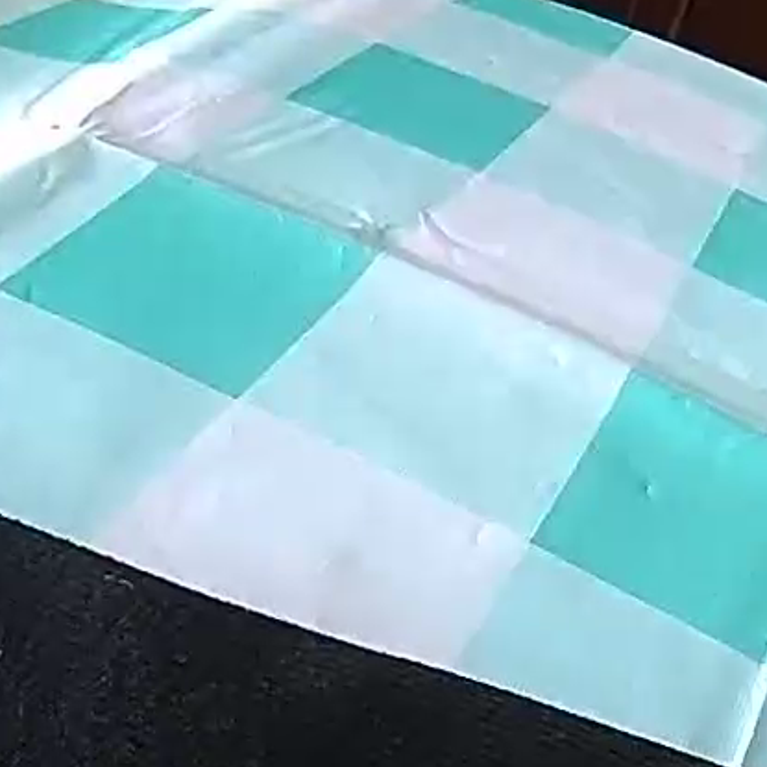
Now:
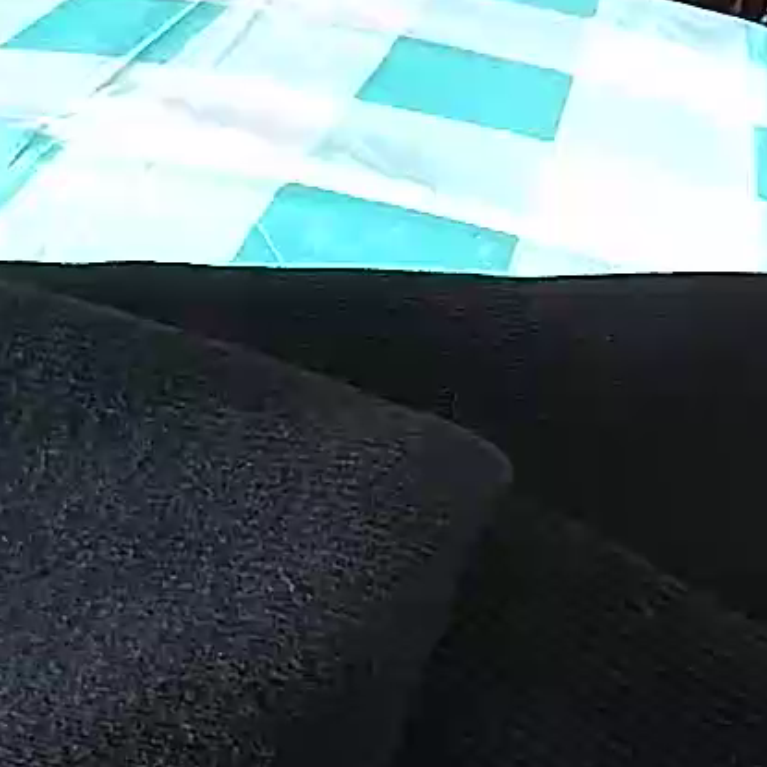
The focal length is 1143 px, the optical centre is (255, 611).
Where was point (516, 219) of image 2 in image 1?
out of view
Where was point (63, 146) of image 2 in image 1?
out of view
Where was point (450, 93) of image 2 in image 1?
out of view
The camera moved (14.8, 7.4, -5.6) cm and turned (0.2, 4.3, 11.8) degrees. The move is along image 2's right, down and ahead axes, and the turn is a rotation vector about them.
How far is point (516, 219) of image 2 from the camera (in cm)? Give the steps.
Same point in image 1: out of view, so can't triangulate
Depth ≈ 25.7 cm
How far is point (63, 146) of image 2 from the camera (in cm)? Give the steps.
Same point in image 1: out of view, so can't triangulate
Depth ≈ 27.4 cm
